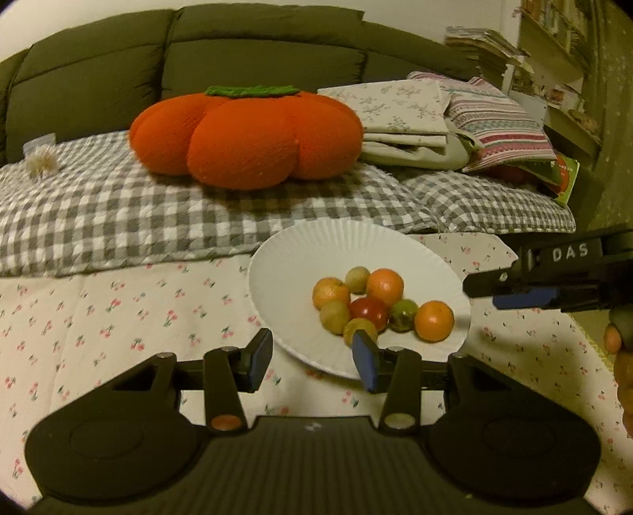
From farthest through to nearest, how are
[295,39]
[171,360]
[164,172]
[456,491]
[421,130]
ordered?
[295,39]
[421,130]
[164,172]
[171,360]
[456,491]

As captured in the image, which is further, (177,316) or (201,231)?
(201,231)

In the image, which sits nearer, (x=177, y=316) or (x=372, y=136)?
(x=177, y=316)

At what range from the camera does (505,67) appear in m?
0.83

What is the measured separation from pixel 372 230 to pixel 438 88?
0.47 metres

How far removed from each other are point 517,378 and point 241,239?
1.098 ft

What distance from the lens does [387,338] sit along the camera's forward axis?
0.25 m

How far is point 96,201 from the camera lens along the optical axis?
28.9 cm

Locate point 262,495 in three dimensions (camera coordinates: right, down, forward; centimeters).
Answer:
(-0.9, 4.0, 4.0)

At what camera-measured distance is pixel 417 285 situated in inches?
11.80

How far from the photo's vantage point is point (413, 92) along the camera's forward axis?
558 millimetres

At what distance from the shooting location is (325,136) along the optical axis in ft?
1.11

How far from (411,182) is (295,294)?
15.88 inches

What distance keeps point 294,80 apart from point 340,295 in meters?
0.70

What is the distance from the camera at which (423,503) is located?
3.6 centimetres

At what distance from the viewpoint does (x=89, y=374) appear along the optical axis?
0.19 metres

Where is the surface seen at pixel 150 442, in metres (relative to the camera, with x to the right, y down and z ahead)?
(-0.035, 0.038, 0.048)
